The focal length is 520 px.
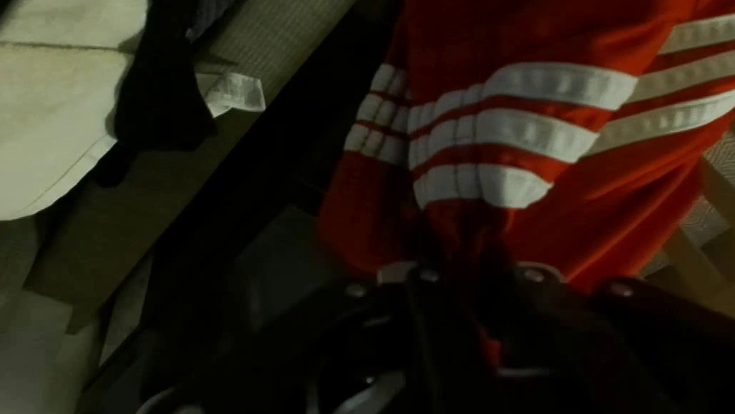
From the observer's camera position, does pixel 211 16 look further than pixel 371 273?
Yes

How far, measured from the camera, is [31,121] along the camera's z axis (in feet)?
1.420

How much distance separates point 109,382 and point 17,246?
229mm

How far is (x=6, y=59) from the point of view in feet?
1.286

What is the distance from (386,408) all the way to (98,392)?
823 mm

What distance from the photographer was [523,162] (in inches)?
5.83

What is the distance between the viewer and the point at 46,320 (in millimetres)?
784

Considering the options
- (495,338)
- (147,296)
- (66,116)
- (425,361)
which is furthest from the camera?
(147,296)

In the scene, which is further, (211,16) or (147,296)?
(147,296)

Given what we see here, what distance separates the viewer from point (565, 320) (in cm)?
10.3

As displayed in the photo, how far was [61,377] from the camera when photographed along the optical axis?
0.829m

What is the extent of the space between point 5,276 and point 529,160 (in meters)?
0.728

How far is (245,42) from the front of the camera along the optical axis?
22.86 inches

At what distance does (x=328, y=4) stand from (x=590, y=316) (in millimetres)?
540

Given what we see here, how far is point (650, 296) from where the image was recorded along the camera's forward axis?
0.119 metres

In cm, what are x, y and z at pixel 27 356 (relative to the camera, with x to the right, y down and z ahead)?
(-48.5, 21.3, 74.1)

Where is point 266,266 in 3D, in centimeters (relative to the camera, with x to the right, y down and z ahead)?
(-12.1, 7.0, 62.5)
